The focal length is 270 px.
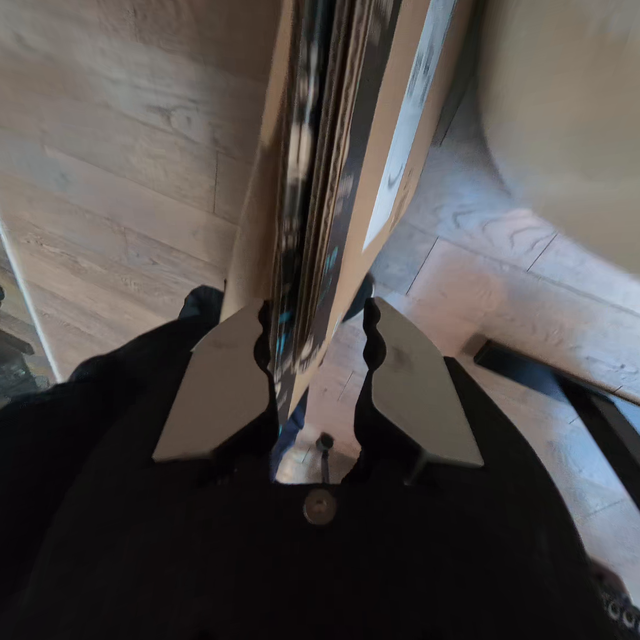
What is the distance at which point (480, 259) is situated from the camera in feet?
2.07

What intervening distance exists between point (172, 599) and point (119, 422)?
0.04 meters

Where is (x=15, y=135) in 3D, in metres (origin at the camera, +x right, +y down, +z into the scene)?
(-0.992, -0.601, 0.876)

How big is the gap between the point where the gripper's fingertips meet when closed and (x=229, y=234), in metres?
0.76

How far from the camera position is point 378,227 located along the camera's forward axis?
9.35 inches

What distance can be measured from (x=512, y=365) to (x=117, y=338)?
1559 millimetres

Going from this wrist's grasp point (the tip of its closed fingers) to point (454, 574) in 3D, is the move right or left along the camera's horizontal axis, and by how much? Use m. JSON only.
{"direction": "right", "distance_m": 0.022}

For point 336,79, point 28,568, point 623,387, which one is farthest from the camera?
point 623,387

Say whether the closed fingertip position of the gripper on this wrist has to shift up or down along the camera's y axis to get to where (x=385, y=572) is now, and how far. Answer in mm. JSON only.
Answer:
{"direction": "down", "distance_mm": 49}

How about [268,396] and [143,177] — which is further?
[143,177]

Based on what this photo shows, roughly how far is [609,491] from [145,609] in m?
1.30

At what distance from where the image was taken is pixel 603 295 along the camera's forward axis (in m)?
0.59

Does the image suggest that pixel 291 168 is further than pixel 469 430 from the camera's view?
Yes

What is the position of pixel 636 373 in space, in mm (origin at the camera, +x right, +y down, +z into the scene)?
(758, 129, 643)

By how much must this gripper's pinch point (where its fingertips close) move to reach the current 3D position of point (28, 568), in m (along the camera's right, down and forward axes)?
(-0.248, 0.221, 0.085)

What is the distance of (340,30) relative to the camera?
0.286 feet

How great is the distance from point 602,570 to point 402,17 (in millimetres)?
1680

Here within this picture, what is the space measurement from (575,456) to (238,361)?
113.3 centimetres

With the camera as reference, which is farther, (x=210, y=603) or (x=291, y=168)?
(x=291, y=168)

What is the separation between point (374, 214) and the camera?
0.20m

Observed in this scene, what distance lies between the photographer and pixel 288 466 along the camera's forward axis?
1299 millimetres

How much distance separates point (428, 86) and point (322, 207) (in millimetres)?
192

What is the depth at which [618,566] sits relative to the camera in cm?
95.9

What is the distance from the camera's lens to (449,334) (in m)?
0.74

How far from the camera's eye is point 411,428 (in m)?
0.07

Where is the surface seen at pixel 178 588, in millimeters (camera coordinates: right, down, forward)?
(-21, 40, 40)

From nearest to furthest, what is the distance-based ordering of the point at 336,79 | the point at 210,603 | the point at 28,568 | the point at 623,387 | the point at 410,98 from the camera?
the point at 210,603 < the point at 336,79 < the point at 410,98 < the point at 28,568 < the point at 623,387
